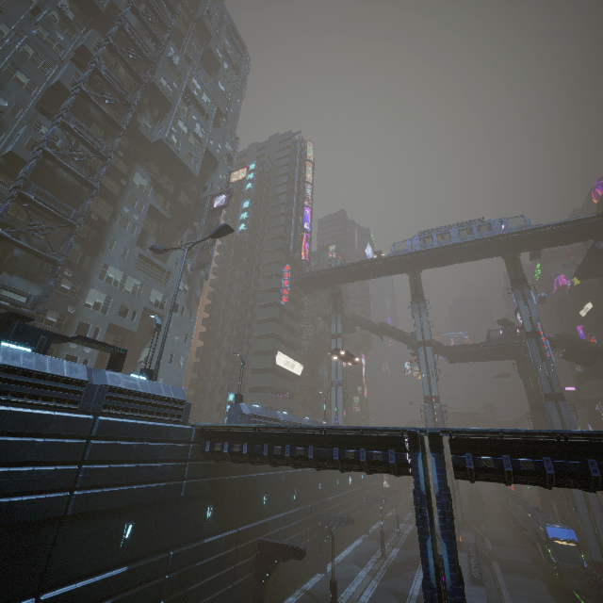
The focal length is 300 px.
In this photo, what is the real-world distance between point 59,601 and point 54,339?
10.6 metres

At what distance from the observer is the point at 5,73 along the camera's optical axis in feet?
79.6

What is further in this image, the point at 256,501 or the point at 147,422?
the point at 256,501

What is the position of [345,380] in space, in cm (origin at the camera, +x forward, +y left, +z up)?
(7875, -1144, -2055)

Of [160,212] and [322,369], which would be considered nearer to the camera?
[160,212]

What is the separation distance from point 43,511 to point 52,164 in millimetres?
26198

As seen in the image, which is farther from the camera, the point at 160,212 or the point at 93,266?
the point at 160,212

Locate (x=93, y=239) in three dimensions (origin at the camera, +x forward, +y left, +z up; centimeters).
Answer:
(2870, 1978, 588)

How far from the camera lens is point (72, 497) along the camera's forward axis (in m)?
12.0

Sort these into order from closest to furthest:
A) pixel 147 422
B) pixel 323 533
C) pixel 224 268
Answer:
pixel 147 422 → pixel 323 533 → pixel 224 268

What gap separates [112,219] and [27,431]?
25.5 meters

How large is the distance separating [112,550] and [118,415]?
18.5 feet

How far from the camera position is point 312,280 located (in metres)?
60.3

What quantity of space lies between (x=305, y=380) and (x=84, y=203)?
55.3 metres

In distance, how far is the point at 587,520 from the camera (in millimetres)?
35062

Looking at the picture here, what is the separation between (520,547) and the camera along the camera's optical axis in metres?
45.4

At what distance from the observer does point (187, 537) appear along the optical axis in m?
16.8

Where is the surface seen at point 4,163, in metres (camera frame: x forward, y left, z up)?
(23.22, 22.89, 10.63)

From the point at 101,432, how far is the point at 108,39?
37.7 metres

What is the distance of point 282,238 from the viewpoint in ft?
205

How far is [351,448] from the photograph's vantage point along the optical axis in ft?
50.0

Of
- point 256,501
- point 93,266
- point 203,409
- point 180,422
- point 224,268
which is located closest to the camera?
point 180,422

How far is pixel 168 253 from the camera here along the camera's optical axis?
4016cm
